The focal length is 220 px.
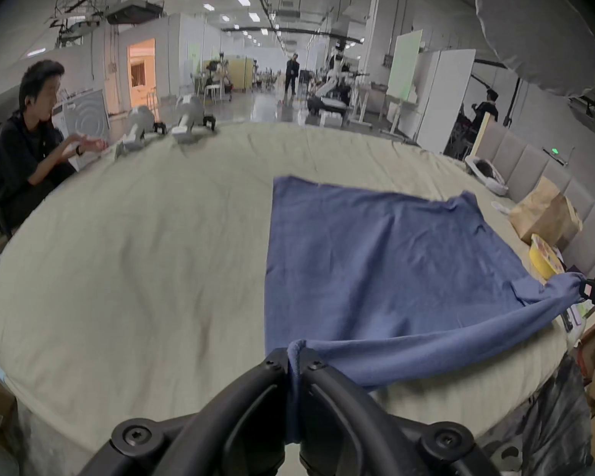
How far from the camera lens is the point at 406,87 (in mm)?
2869

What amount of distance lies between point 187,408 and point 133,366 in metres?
0.077

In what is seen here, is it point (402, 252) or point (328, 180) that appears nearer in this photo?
point (402, 252)

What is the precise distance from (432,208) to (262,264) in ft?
1.441

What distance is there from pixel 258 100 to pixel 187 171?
536.0cm

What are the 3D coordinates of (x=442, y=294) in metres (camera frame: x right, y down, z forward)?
(0.227, 0.083, 0.284)

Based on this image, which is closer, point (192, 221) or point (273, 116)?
point (192, 221)

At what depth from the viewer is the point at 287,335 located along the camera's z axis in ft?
0.715

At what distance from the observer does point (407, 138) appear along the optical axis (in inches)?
132.26

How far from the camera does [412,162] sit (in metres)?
0.761

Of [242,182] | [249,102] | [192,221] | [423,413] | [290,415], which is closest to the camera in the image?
[290,415]

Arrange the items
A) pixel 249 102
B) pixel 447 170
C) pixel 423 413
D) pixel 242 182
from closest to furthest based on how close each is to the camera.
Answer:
pixel 423 413 → pixel 242 182 → pixel 447 170 → pixel 249 102

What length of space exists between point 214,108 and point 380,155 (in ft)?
14.786

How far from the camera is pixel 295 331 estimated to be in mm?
222

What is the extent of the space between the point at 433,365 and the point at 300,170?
49.0 cm

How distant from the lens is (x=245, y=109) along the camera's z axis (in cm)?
382.5

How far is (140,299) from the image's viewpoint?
22.0 cm

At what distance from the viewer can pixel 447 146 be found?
230.7cm

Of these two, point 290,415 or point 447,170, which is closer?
point 290,415

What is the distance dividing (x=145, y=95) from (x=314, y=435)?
7.570 meters

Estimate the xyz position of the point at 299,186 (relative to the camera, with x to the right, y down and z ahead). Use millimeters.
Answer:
(4, -112, 460)

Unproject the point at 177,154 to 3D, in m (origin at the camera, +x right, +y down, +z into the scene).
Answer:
(-0.365, -0.264, 0.574)

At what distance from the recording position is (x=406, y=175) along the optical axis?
0.636m
